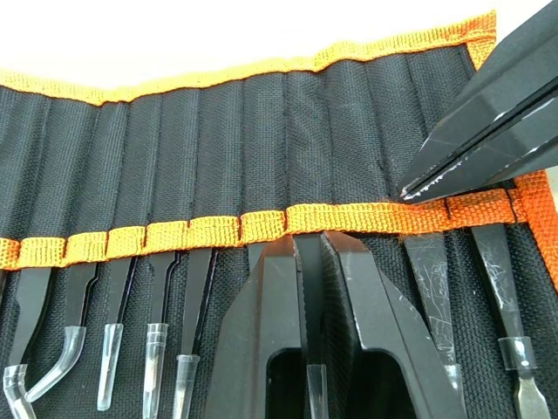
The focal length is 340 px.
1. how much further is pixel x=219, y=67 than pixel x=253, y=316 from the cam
6.7 centimeters
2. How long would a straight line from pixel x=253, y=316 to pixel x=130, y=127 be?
10.1 centimeters
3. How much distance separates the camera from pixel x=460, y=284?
9.1 centimeters
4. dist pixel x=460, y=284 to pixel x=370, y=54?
8.4 centimeters
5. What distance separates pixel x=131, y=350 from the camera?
10.2 centimeters
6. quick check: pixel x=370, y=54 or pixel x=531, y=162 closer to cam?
pixel x=531, y=162
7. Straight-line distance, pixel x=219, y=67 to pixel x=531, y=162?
10.6 centimeters
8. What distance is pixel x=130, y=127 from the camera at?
13.3 centimeters
